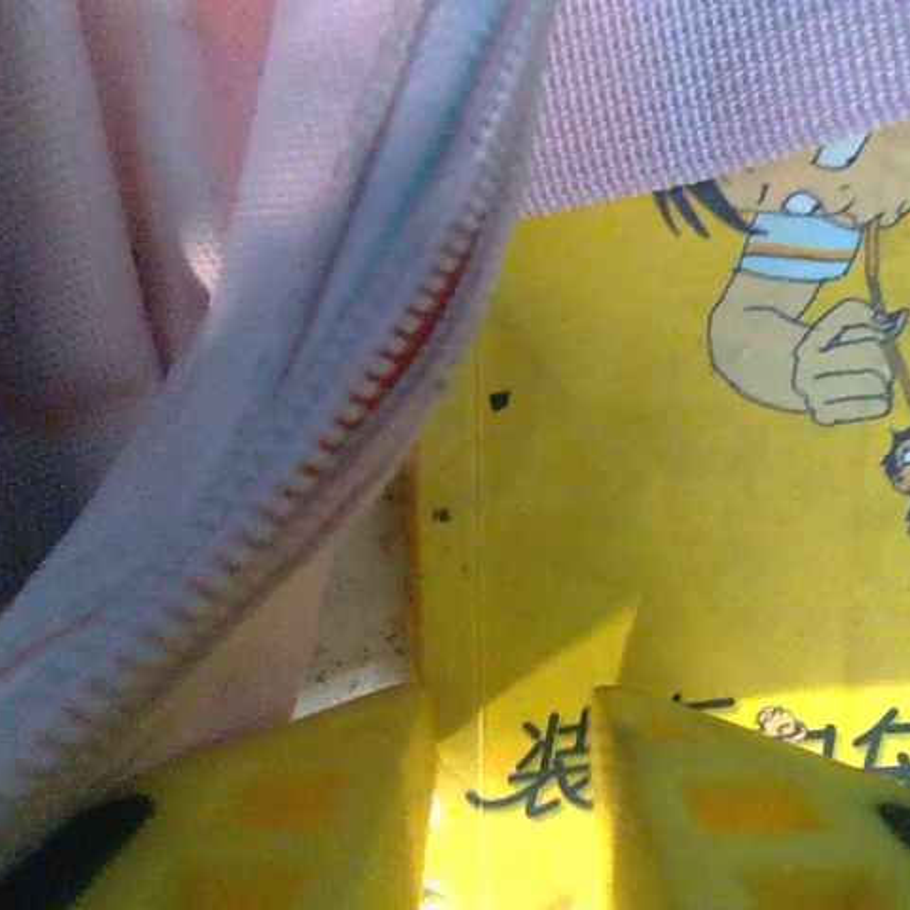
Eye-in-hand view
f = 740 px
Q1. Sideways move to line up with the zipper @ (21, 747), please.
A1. 38 mm left

